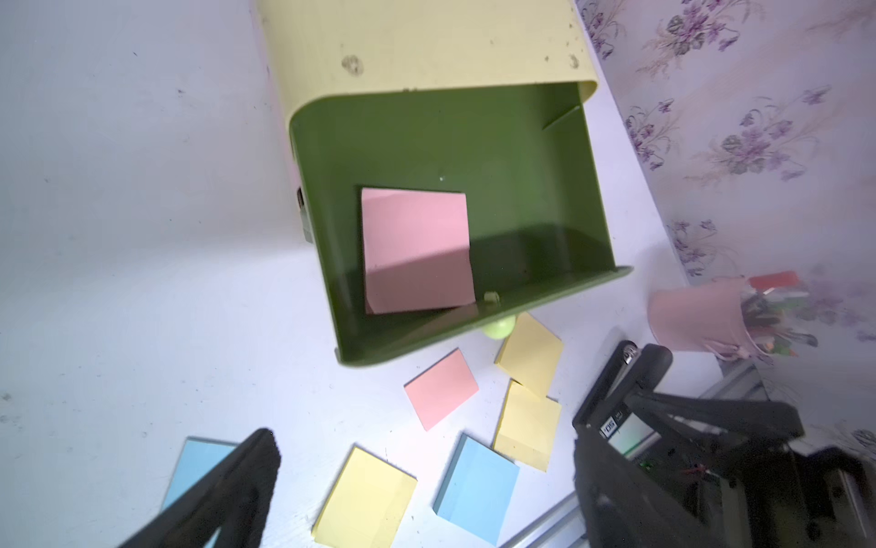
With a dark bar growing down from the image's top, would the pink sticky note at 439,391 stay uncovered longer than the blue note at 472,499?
no

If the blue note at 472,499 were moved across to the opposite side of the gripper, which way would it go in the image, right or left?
left

